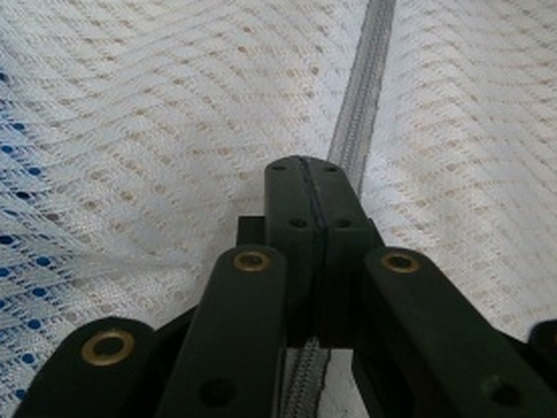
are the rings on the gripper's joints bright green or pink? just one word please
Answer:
brass
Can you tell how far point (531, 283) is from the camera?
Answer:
The depth is 10.3 cm.
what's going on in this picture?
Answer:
a dark robot gripper is closed over a zipper on some white mesh fabric, with a bit of blue showing at the left.
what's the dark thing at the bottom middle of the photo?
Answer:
it's a robot gripper with its fingers closed together.
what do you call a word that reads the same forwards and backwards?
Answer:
a palindrome
